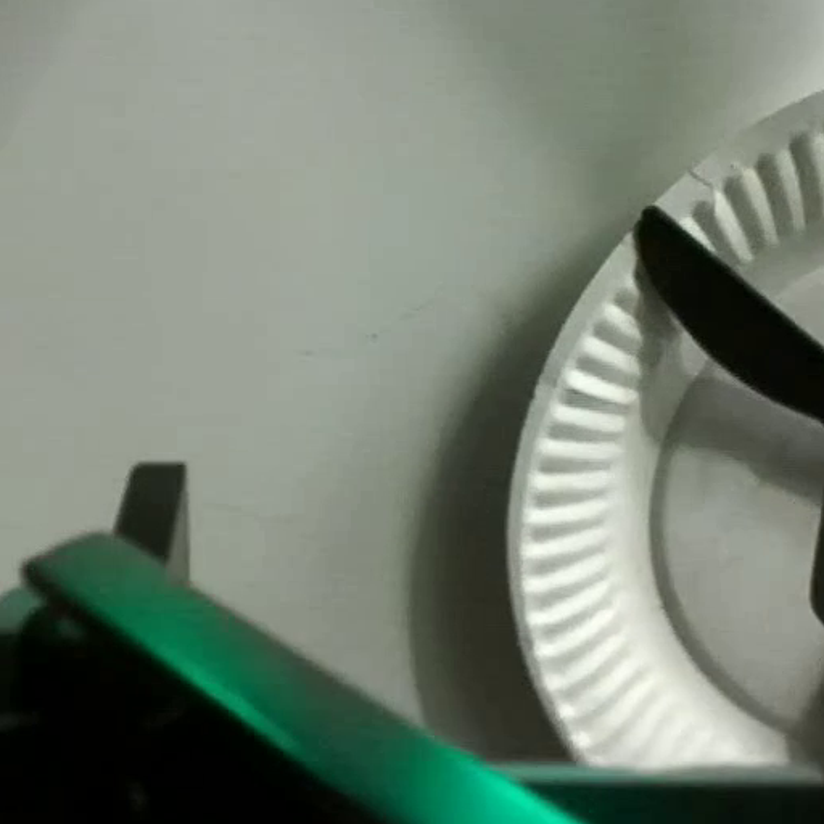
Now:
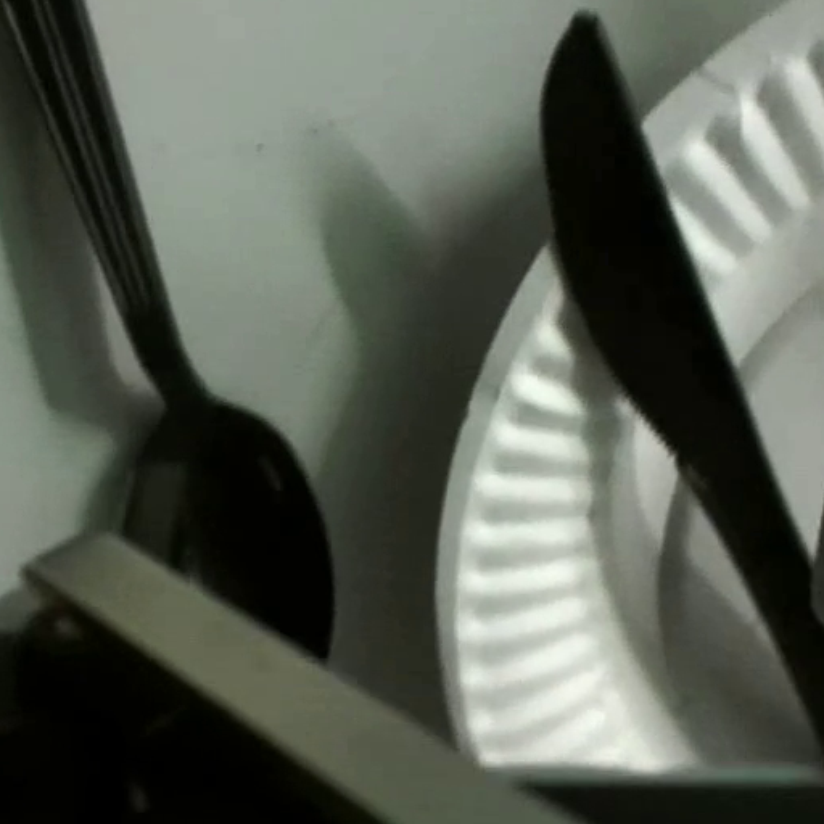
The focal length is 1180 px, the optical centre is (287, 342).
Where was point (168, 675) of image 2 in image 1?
on the gripper
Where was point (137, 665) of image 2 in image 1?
on the gripper
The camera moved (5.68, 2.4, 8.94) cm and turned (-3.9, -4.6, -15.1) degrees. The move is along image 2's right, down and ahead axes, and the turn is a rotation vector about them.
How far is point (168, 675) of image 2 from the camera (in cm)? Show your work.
Same point in image 1: it moves with the camera, so can't triangulate
Depth by eye ~ 10.0 cm
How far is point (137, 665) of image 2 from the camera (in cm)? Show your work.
Same point in image 1: it moves with the camera, so can't triangulate
Depth by eye ~ 10.4 cm
